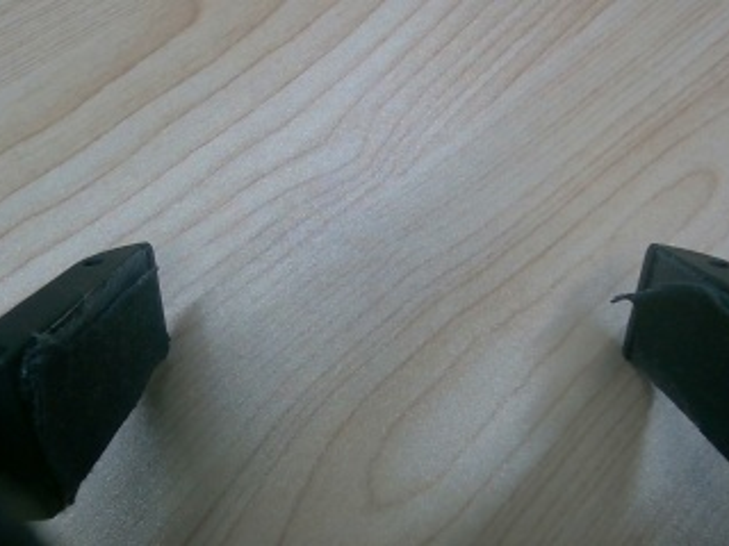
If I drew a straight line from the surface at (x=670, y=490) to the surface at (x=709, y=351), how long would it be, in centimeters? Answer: 4
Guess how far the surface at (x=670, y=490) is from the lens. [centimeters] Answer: 9
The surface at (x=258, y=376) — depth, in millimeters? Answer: 97
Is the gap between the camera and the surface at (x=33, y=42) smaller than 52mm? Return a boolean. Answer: false
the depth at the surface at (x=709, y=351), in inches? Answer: 3
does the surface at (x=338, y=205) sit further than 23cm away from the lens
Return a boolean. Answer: false
